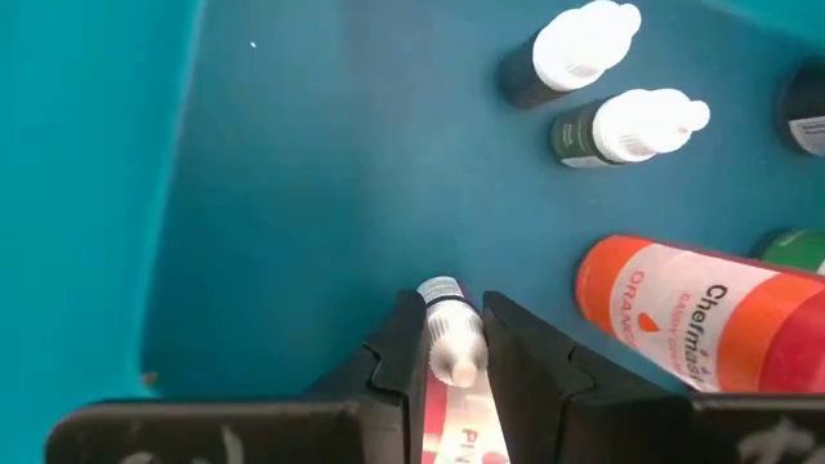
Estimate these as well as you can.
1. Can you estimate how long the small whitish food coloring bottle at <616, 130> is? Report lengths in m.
0.043 m
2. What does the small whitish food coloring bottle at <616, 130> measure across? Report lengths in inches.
0.7 in
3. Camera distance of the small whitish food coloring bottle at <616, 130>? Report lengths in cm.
10.2 cm
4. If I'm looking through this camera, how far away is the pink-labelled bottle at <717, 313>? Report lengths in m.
0.092 m
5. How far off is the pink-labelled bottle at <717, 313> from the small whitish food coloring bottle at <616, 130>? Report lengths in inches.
1.9 in
